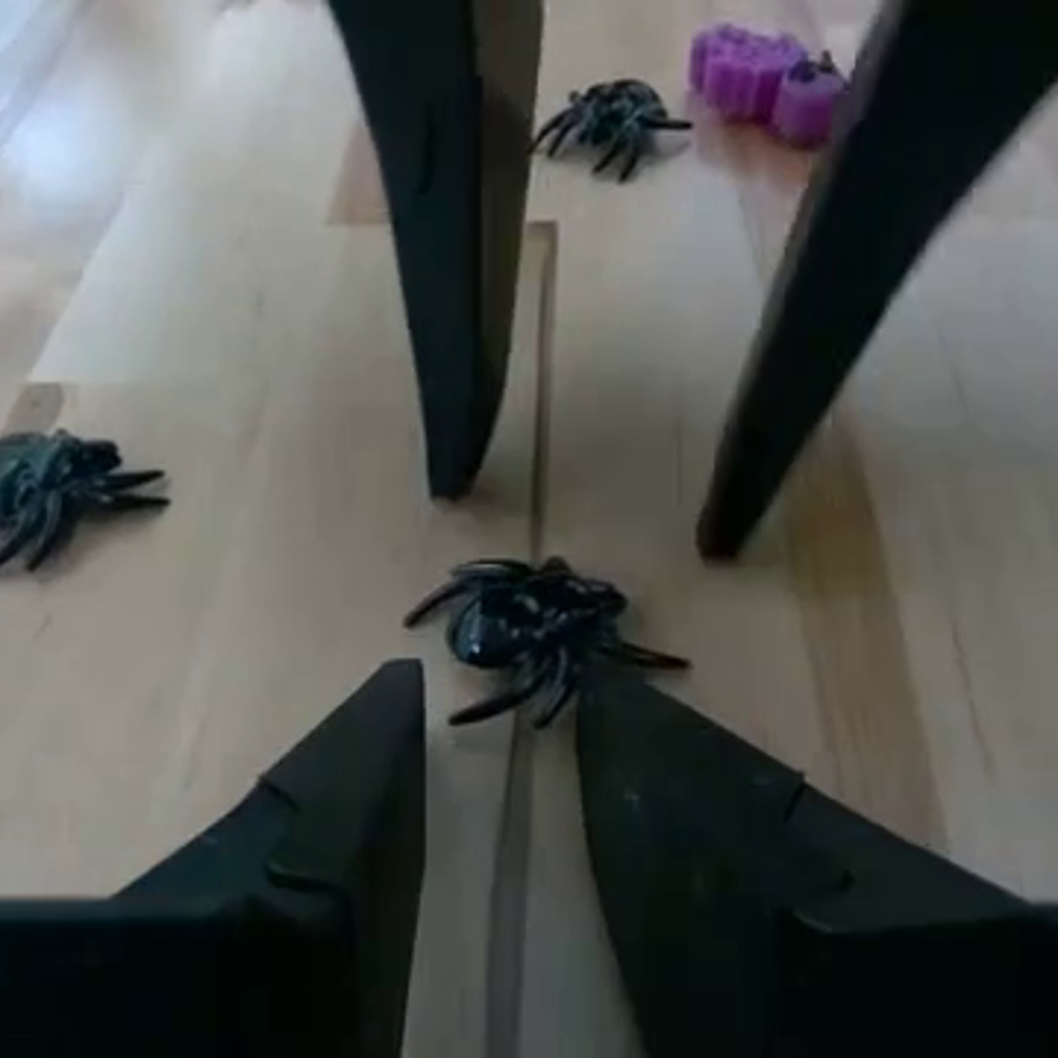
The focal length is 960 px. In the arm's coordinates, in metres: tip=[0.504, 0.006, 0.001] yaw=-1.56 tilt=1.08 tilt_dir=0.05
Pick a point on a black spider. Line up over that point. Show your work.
Black spider: at (533, 624)
Spot straight below the gripper: (505, 713)
Error right in the image ≈ 0.004 m
Error up in the image ≈ 0.011 m
Image right, in the arm's axes = (cos(yaw), sin(yaw)) = (cos(-1.56), sin(-1.56)) = (0.011, -1.000)
Image up, in the arm's axes = (-sin(yaw), cos(yaw)) = (1.000, 0.011)
Move = error right * image right + error up * image up = 0.004 * (0.011, -1.000) + 0.011 * (1.000, 0.011) = (0.011, -0.004) m
New position = tip + move = (0.504, 0.006) + (0.011, -0.004) = (0.515, 0.002) m
Distance to move = sqrt(0.011^2 + (-0.004)^2) = 0.012 m
Lined up to begin with (within 0.02 m)? 0.012 < 0.02, so yes
